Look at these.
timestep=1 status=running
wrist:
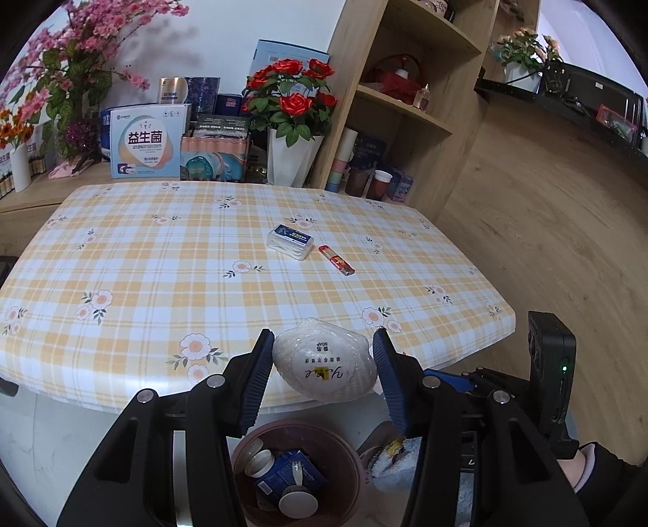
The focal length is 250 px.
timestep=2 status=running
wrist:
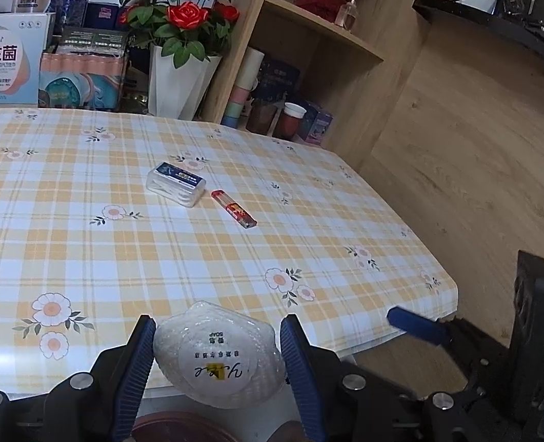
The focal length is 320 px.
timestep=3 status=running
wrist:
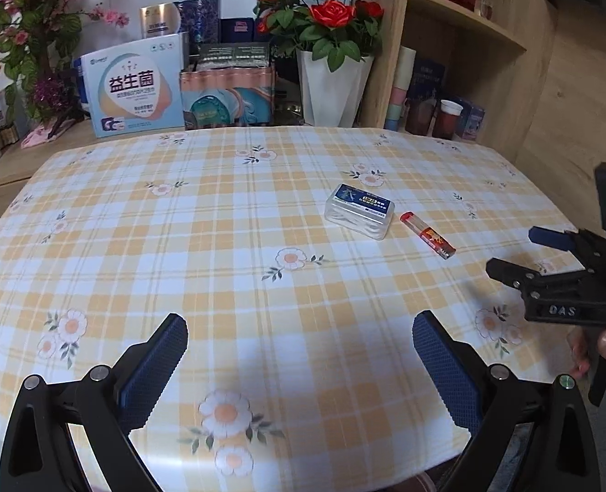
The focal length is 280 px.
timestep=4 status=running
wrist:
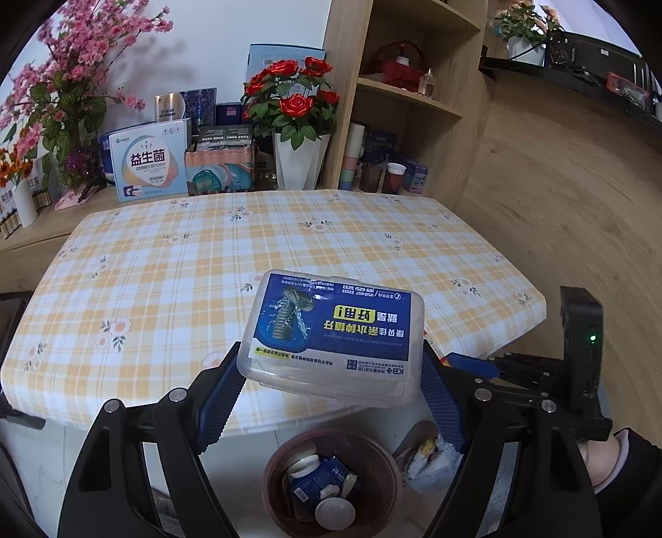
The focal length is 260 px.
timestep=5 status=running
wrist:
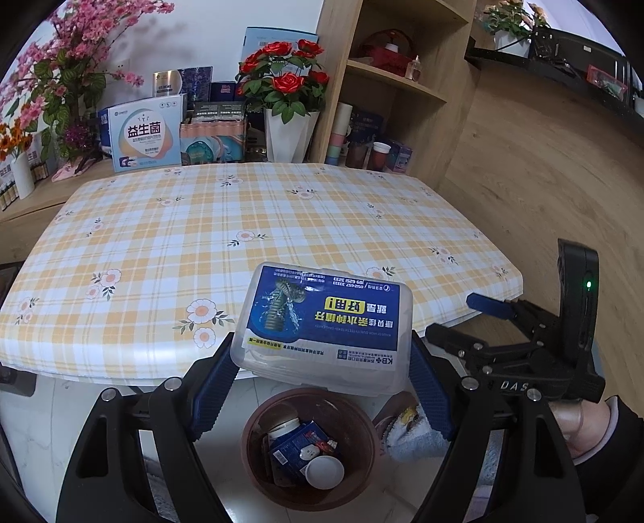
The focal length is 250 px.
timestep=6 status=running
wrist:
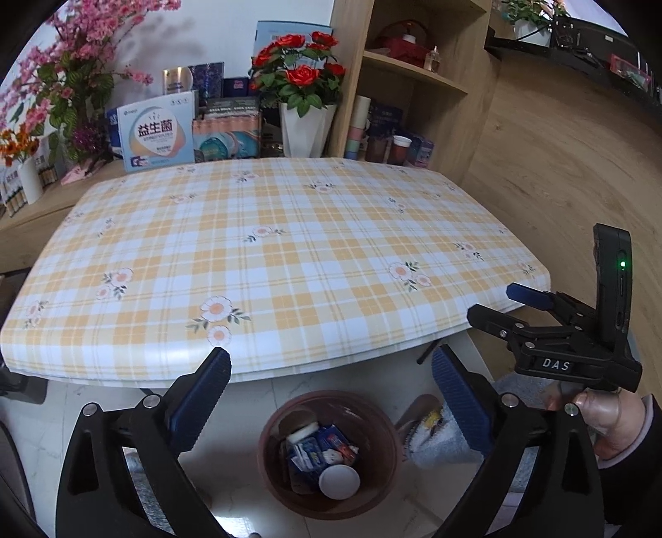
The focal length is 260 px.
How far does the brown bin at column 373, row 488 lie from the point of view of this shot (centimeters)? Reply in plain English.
Along the camera's viewing axis, the brown bin at column 373, row 488 is 35.5 centimeters out.
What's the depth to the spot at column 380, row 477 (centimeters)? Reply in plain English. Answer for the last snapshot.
The depth of the spot at column 380, row 477 is 37.6 centimeters.
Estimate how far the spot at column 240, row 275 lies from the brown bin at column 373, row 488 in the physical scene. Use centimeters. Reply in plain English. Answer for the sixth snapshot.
A straight line from the brown bin at column 373, row 488 to the spot at column 240, row 275 would be 45.7 centimeters long.
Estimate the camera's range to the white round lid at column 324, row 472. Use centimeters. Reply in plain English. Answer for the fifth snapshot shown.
The camera is separated from the white round lid at column 324, row 472 by 40.5 centimeters.
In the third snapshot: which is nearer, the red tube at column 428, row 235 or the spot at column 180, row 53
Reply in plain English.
Of the red tube at column 428, row 235 and the spot at column 180, row 53, nearest the camera position is the red tube at column 428, row 235.
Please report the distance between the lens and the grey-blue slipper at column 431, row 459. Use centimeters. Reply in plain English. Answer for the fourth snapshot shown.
The camera depth at the grey-blue slipper at column 431, row 459 is 41.7 centimeters.
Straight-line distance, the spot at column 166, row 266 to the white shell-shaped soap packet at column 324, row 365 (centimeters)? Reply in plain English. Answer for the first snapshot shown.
The spot at column 166, row 266 and the white shell-shaped soap packet at column 324, row 365 are 34.6 centimeters apart.
